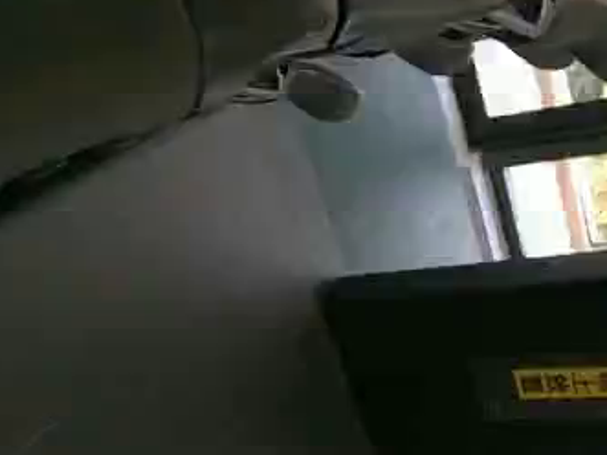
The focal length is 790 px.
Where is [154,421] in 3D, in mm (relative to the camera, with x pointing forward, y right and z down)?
(333, -59, 79)

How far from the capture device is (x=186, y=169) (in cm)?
37.5

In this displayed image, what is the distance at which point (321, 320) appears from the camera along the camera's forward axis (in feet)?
1.503

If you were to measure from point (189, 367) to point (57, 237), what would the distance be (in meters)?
0.086

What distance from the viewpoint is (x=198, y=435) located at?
0.354 meters

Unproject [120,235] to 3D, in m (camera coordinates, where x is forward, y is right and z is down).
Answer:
(0.334, -0.071, 0.004)

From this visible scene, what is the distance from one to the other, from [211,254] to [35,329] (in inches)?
4.17

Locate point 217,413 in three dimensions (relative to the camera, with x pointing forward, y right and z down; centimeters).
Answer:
(36.8, -3.8, 8.5)

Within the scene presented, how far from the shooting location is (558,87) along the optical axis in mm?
1998

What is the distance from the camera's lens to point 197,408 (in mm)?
357

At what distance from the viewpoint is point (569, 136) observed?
2007 mm

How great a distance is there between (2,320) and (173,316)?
8.4cm

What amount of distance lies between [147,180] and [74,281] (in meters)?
0.061

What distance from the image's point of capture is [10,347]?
0.280 metres

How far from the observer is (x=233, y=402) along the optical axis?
379 millimetres

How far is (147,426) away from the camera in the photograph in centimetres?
32.8

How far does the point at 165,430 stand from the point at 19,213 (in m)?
0.107
